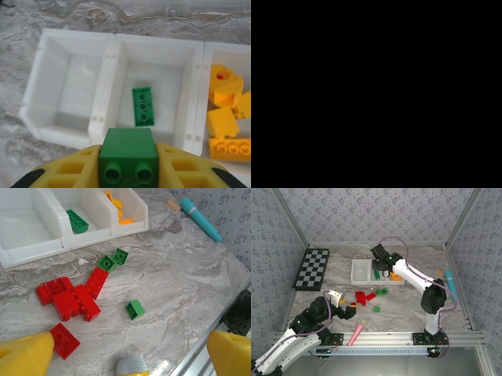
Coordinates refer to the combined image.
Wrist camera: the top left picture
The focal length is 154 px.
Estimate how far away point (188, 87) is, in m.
0.203
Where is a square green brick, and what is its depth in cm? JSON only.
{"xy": [127, 147], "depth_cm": 8.3}
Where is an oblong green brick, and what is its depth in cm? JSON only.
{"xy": [142, 106], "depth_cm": 25.2}
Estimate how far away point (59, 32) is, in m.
0.236
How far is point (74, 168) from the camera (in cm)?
7.2
